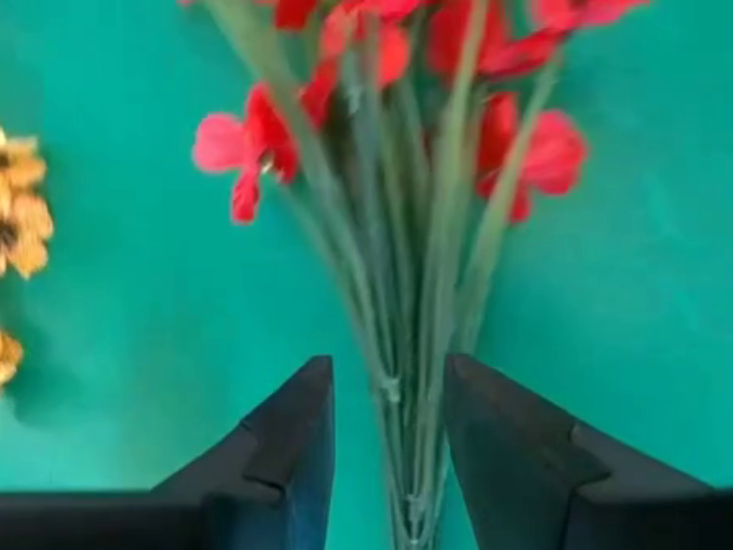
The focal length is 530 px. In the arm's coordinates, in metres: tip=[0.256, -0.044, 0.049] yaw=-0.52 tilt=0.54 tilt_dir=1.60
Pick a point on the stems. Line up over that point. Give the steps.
Stems: pixel (422, 411)
Where the gripper would land: (412, 370)
Error right in the image ≈ 0.002 m
Error up in the image ≈ -0.012 m
Image right, in the arm's axes = (cos(yaw), sin(yaw)) = (cos(-0.52), sin(-0.52)) = (0.868, -0.497)
Image up, in the arm's axes = (-sin(yaw), cos(yaw)) = (0.497, 0.868)
Move = error right × image right + error up × image up = 0.002 × (0.868, -0.497) + (-0.012) × (0.497, 0.868) = (-0.004, -0.011) m
Goal = tip + move = (0.256, -0.044) + (-0.004, -0.011) = (0.252, -0.055) m
Distance to move = √((-0.004)² + (-0.011)²) = 0.012 m
Lined up already (within 0.02 m)? 0.012 < 0.02, so yes
